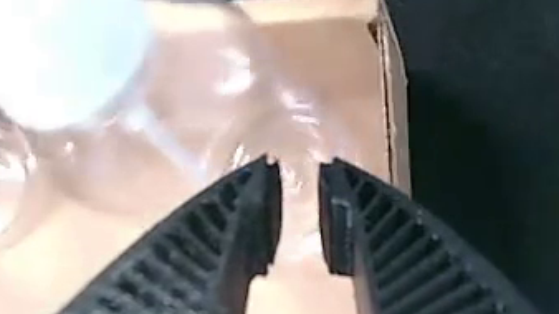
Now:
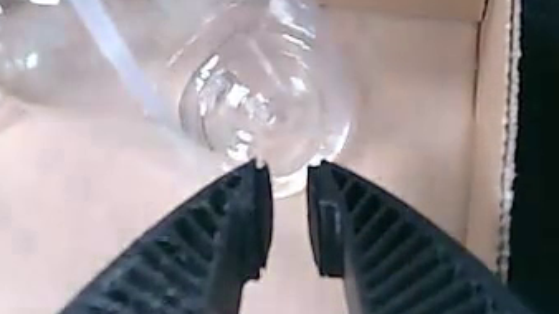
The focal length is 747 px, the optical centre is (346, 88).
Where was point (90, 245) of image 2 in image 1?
out of view
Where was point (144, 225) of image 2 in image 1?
hidden
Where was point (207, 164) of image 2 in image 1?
hidden
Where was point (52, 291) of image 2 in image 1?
out of view
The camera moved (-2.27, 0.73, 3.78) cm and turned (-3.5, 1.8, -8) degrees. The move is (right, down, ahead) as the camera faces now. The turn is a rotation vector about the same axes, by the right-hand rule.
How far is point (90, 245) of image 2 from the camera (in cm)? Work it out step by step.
Match in image 1: out of view, so can't triangulate
Depth ≈ 17.3 cm
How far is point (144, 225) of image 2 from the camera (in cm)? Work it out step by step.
Match in image 1: hidden, so can't triangulate
Depth ≈ 17.3 cm
